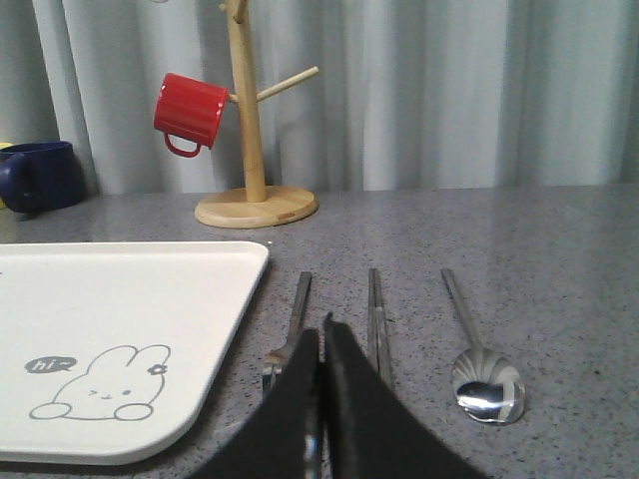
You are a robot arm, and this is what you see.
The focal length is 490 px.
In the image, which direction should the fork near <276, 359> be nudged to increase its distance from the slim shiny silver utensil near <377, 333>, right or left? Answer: Left.
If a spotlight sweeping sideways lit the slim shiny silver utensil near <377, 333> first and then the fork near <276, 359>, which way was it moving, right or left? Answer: Left.
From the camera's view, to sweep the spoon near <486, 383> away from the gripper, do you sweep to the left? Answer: No.
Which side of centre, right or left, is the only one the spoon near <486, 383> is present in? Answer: Right.
